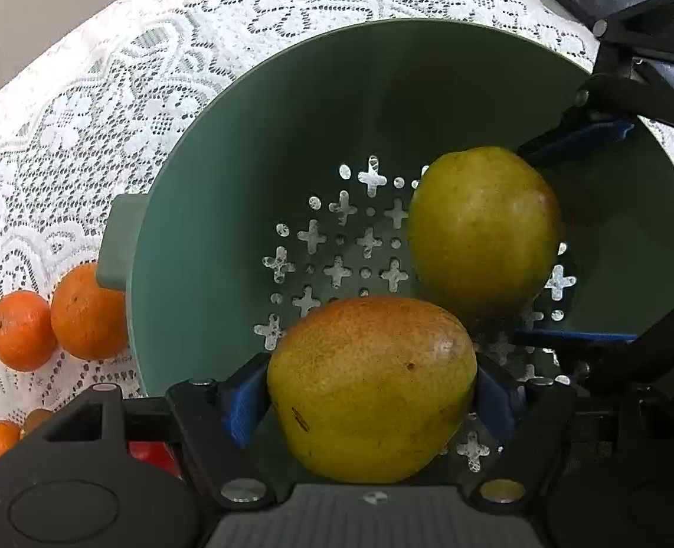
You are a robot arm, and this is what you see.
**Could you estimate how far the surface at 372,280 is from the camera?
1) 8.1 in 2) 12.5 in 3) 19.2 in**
1

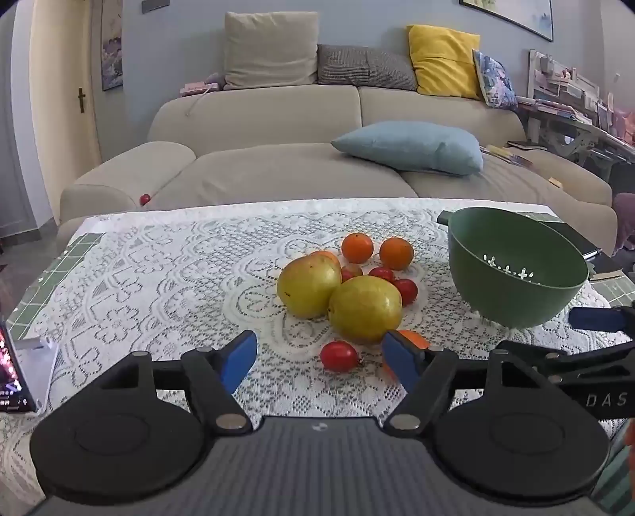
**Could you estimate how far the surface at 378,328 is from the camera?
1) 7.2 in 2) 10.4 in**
2

